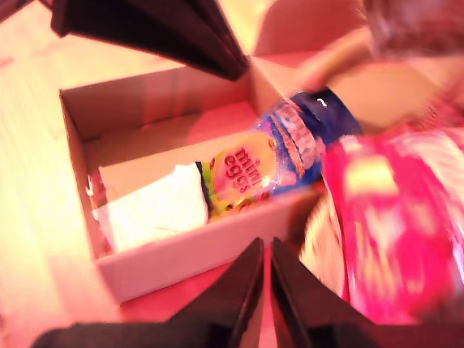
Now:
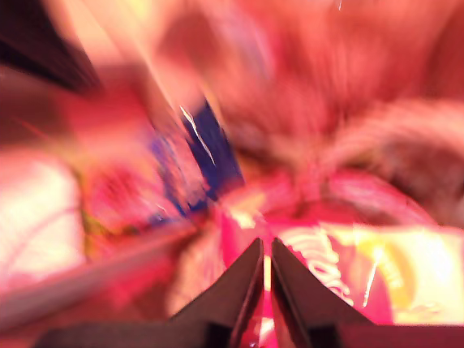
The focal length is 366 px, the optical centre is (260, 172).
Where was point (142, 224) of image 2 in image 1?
[262, 197]
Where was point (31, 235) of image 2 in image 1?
[161, 215]
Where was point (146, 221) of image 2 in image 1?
[266, 195]
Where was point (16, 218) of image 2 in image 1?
[148, 201]
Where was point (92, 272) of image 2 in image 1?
[219, 236]
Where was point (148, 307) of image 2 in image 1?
hidden
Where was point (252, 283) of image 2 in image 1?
on the gripper
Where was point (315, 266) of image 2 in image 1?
out of view
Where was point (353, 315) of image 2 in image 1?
on the gripper
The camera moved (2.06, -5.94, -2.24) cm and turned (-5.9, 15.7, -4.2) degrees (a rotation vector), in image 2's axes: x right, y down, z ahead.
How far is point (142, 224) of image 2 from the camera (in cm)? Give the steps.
Match in image 1: (262, 197)
Lens distortion: small
Without the rotation = (262, 197) rotated by (5.9, -15.7, 4.2) degrees = (159, 156)
Shift in y = 156 - 224 = -68 px
Pixels from centre = 156 - 172 = -16 px
Depth = (focal length * move down - pixels from centre * move ahead) / shift = (366 * (-5.94) - (-16) * (-2.24)) / (-68) = (-2174.04 - 35.84) / (-68) = -2209.88 / (-68) = 32.5 cm
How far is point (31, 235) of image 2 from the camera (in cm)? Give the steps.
Match in image 1: (161, 215)
Lens distortion: small
Without the rotation = (161, 215) rotated by (5.9, -15.7, 4.2) degrees = (41, 168)
Shift in y = 168 - 235 = -67 px
Pixels from centre = 168 - 172 = -4 px
Depth = (focal length * move down - pixels from centre * move ahead) / shift = (366 * (-5.94) - (-4) * (-2.24)) / (-67) = (-2174.04 - 8.96) / (-67) = -2183 / (-67) = 32.6 cm
